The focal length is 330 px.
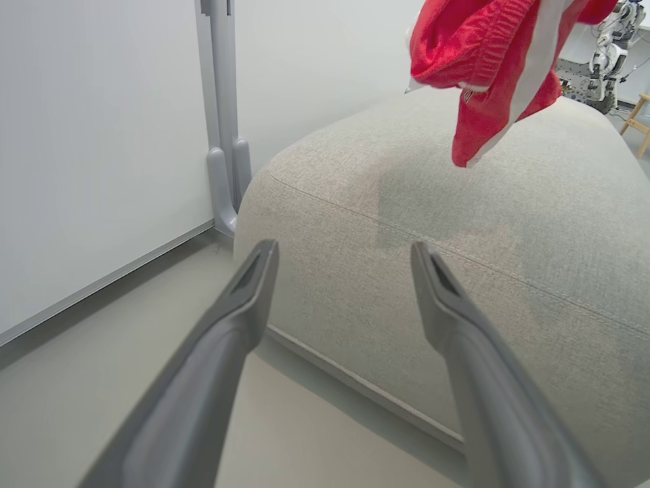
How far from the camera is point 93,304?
61.8cm

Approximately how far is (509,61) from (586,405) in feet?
0.99

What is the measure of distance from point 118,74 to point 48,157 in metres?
0.15

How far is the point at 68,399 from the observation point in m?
0.48

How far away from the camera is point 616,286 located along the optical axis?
28.4 centimetres

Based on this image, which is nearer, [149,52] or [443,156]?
[443,156]

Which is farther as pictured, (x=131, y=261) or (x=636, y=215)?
(x=131, y=261)

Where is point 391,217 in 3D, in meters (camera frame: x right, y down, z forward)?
(0.072, -0.028, 0.347)

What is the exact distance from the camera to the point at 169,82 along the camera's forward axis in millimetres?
525

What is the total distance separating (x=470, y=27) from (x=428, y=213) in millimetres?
179

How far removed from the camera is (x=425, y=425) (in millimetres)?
418

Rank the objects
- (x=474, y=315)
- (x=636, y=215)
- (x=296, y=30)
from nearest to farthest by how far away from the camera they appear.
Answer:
(x=474, y=315) → (x=636, y=215) → (x=296, y=30)

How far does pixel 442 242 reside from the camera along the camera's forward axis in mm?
325

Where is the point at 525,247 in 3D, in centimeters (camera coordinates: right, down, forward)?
(19.5, 0.3, 31.1)

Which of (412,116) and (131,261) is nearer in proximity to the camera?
(412,116)

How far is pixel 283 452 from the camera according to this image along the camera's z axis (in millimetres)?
462

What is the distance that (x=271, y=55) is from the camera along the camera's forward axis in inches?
26.83

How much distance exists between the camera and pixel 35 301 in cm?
49.2

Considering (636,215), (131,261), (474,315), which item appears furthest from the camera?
(131,261)

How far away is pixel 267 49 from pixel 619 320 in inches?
28.29

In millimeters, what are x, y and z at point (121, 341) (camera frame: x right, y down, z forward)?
(-343, 165, 566)

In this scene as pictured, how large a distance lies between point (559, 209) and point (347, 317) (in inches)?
10.41

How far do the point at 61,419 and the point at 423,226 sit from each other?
21.74 inches
